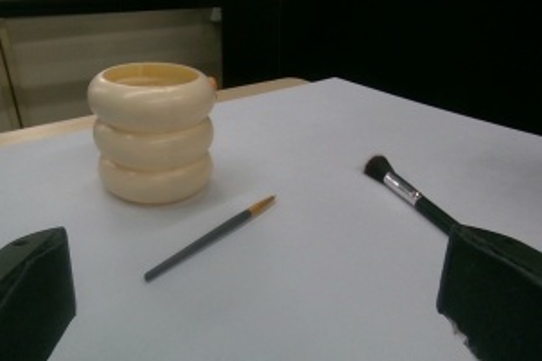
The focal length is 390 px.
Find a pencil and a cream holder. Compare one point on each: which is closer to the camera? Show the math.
Pencil: at (252, 211), depth: about 32.4 cm
Cream holder: at (149, 97), depth: about 28.2 cm
Compare the depths: 28.2 < 32.4
Answer: cream holder
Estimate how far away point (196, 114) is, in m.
0.30
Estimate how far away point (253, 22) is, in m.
1.43
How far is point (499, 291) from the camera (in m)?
0.07
